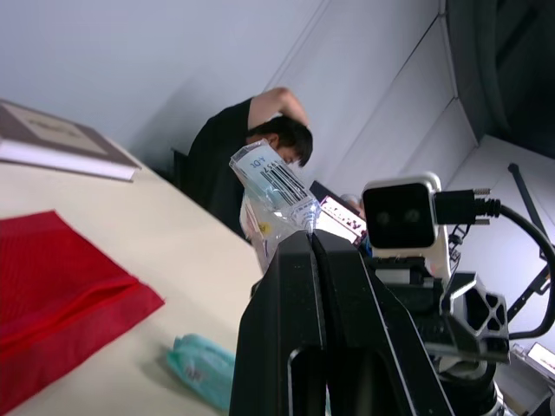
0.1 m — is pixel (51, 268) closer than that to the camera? no
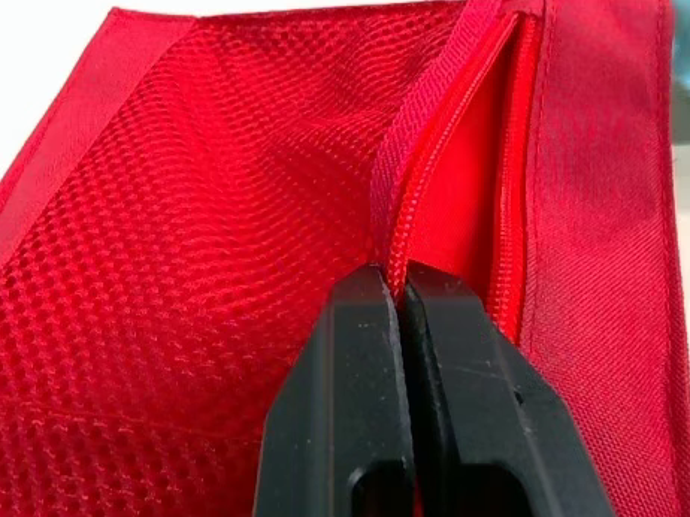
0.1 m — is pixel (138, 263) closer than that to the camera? no
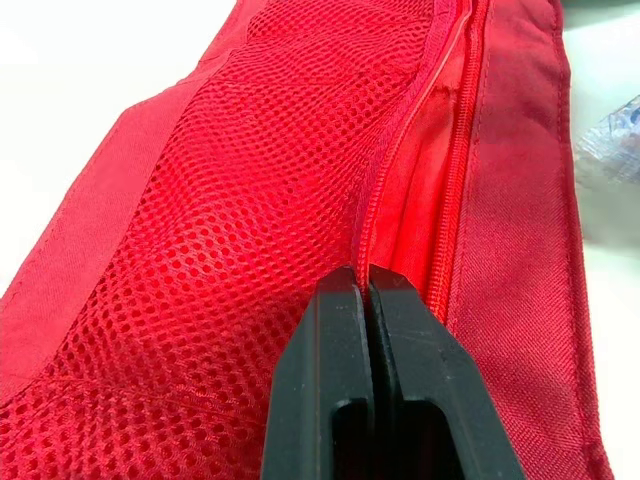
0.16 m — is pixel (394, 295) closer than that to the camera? yes
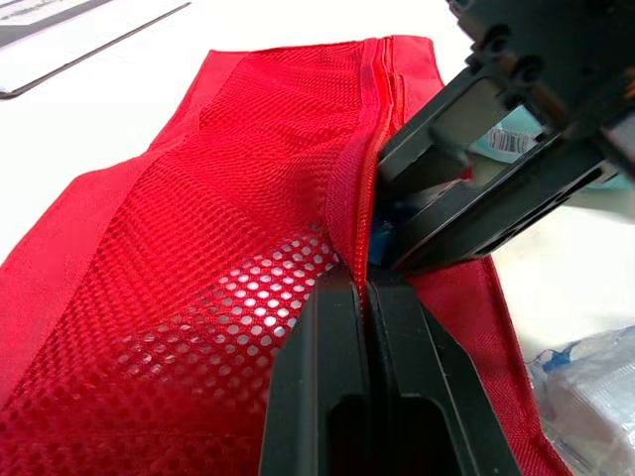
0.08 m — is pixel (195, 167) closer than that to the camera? no
